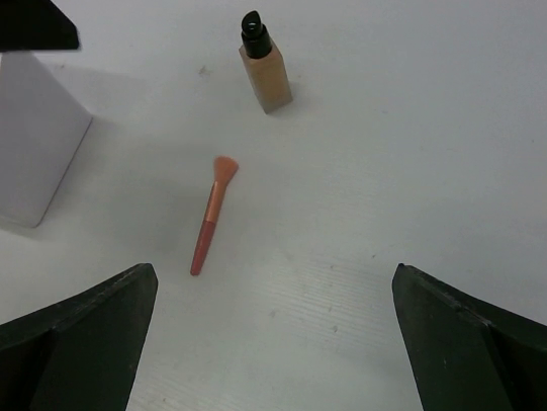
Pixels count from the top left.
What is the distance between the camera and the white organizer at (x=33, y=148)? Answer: Around 14.9 in
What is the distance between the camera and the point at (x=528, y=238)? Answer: Around 12.3 in
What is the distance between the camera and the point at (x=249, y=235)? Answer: Around 14.2 in
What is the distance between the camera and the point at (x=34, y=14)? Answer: Around 7.8 in
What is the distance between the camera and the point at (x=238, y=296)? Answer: Around 13.4 in
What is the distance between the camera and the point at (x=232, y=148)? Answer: Around 15.7 in
